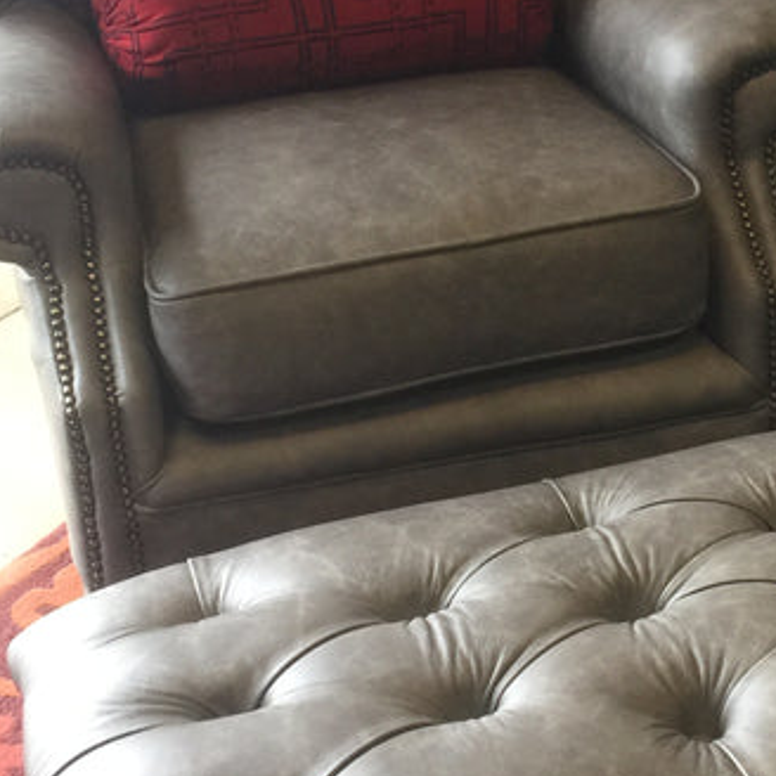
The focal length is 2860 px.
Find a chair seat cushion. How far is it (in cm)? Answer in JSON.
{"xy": [408, 242], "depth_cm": 245.8}
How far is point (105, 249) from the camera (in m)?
2.438
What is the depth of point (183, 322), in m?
2.417
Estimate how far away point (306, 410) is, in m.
2.487
